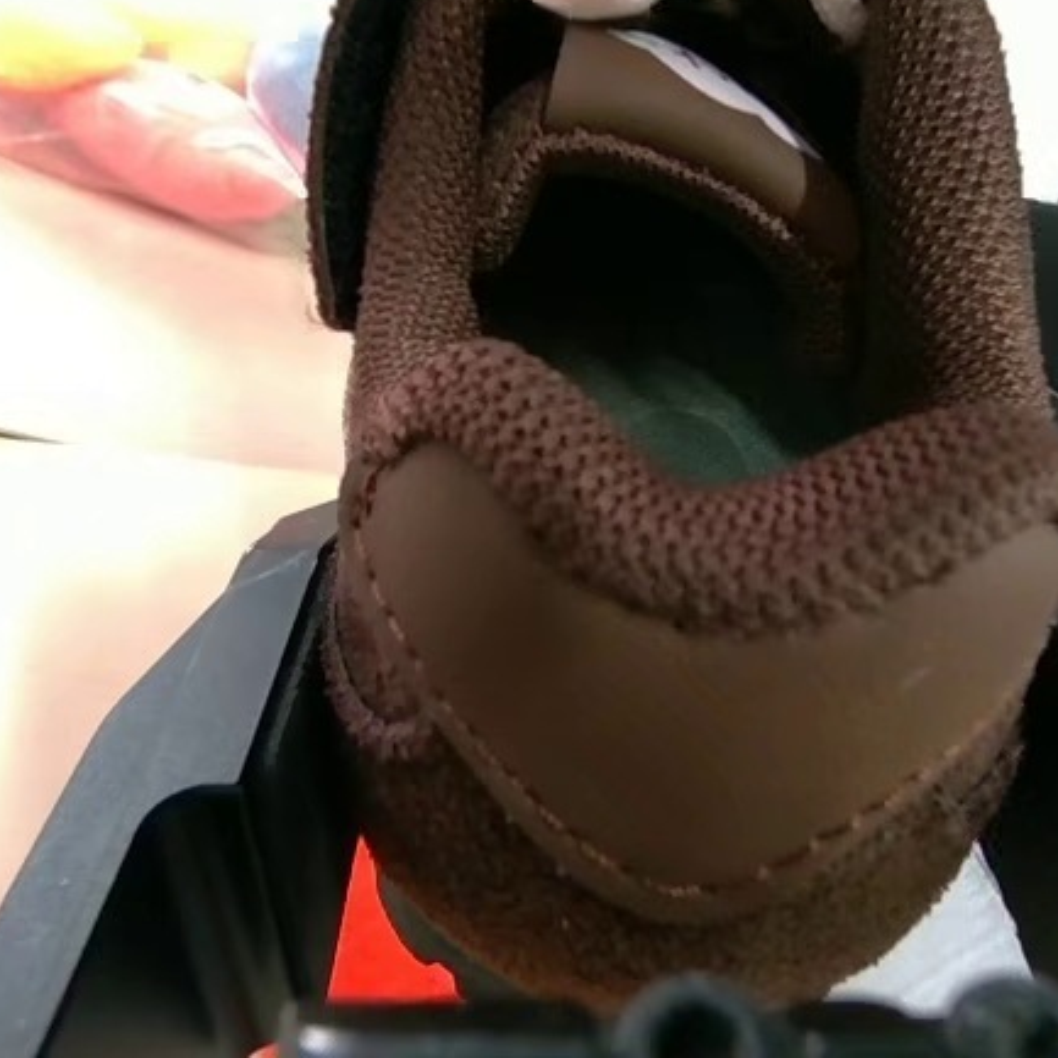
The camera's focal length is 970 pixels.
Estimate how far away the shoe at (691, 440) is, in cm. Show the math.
Real span ≈ 4.5 cm
Edge pixels: (349, 451), (1057, 430)
Apparent span = sqrt((1057 - 349)^2 + (451 - 430)^2) = 708 px
Distance = focal length * real span / apparent span = 970 * 4.5 / 708 = 6.2 cm
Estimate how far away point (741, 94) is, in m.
0.07
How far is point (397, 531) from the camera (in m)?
0.06
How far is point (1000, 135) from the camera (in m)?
0.07
